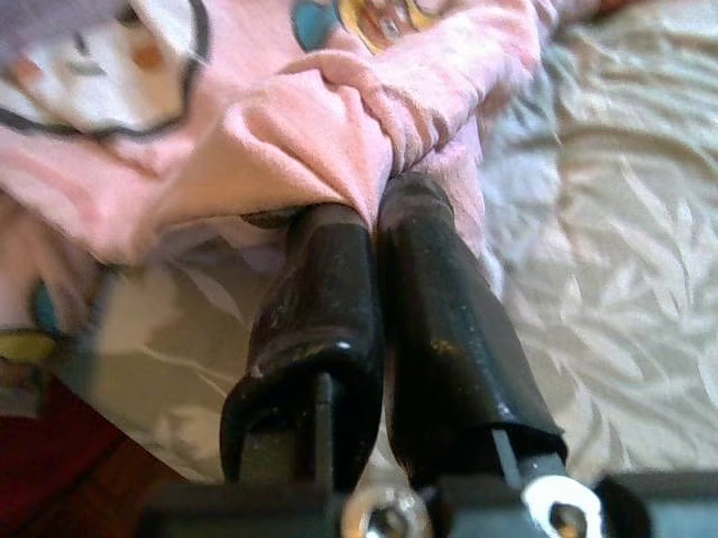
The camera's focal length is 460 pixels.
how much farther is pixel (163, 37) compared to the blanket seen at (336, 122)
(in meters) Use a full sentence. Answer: Taking the blanket seen at (336, 122) as the reference, pixel (163, 37) is farther away by 0.193 m.
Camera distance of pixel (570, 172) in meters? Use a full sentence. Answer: From the look of it, pixel (570, 172) is 0.318 m from the camera.
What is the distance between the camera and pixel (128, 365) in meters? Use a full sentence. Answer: From the lens, pixel (128, 365) is about 0.279 m away.
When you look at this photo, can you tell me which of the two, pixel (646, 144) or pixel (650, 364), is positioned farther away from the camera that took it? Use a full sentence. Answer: Between pixel (646, 144) and pixel (650, 364), the more distant from the lens is pixel (646, 144).
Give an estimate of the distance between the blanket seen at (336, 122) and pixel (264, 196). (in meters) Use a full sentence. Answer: The segment joining the blanket seen at (336, 122) and pixel (264, 196) has a length of 0.020 m.
